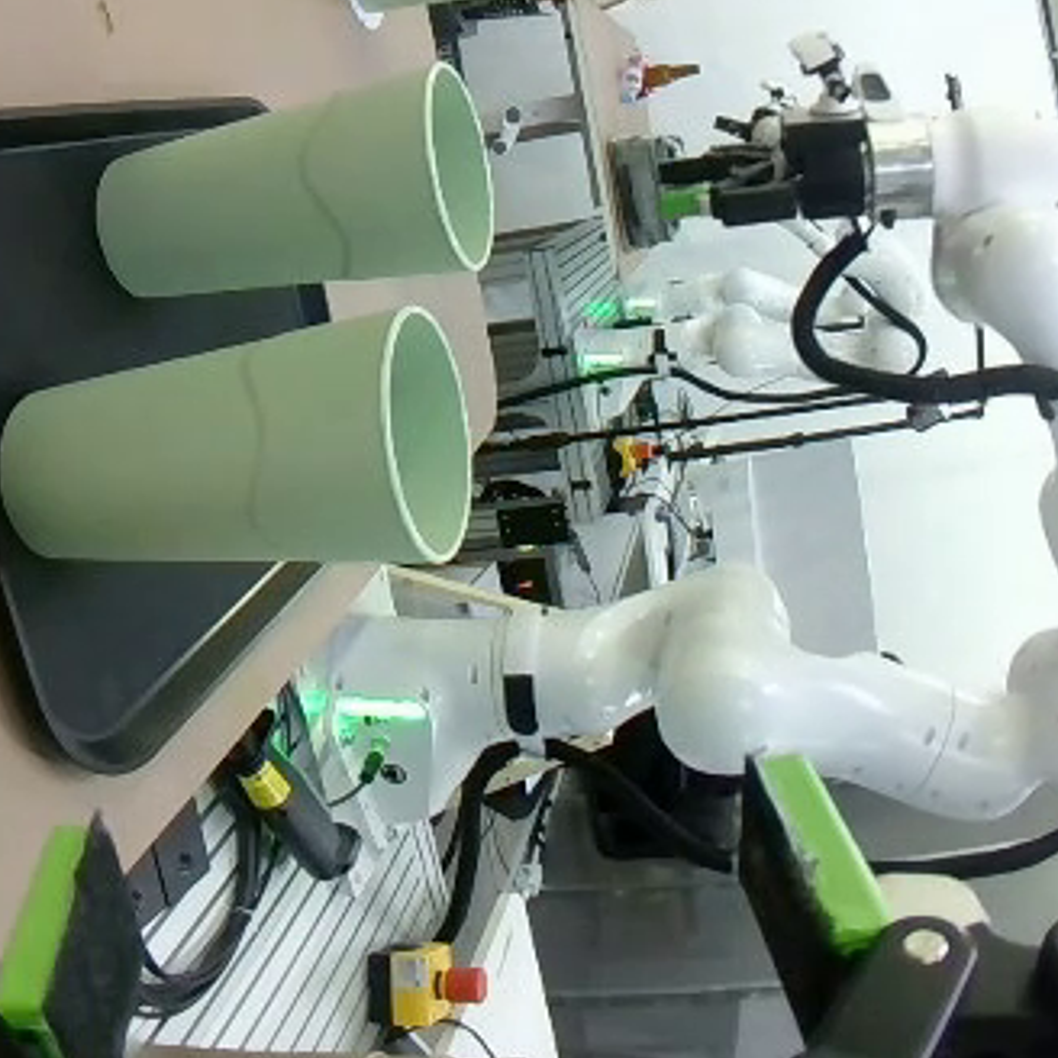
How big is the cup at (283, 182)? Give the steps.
Actual span: about 16.8 cm
Opposite edges: (98, 200), (490, 164)
Apparent span = sqrt((490 - 98)^2 + (200 - 164)^2) = 394 px
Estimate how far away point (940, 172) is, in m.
0.827
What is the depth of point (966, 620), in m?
3.518
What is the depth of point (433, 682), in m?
0.944
